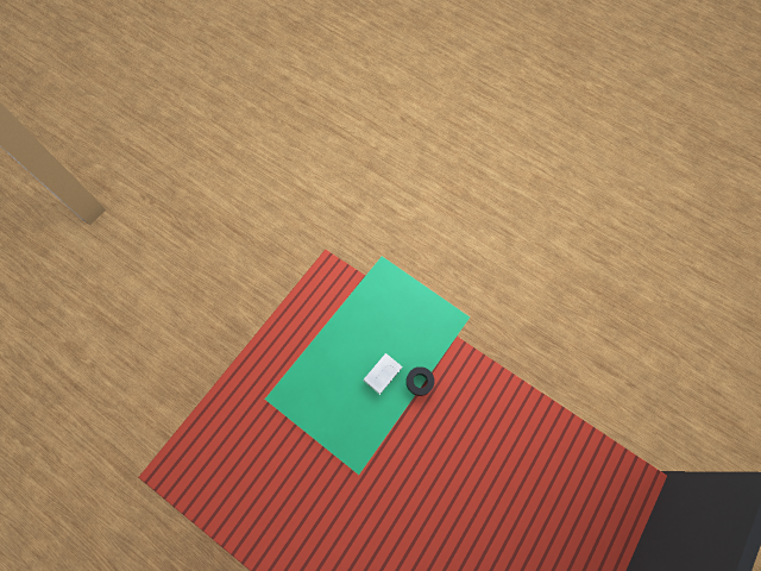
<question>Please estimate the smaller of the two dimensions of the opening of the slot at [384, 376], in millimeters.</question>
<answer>24</answer>
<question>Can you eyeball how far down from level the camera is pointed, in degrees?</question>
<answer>69</answer>
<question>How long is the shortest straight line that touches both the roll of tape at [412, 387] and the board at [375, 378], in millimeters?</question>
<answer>19</answer>
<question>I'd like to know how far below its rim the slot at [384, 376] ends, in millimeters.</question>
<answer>4</answer>
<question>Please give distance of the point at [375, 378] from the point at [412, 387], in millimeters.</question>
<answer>83</answer>
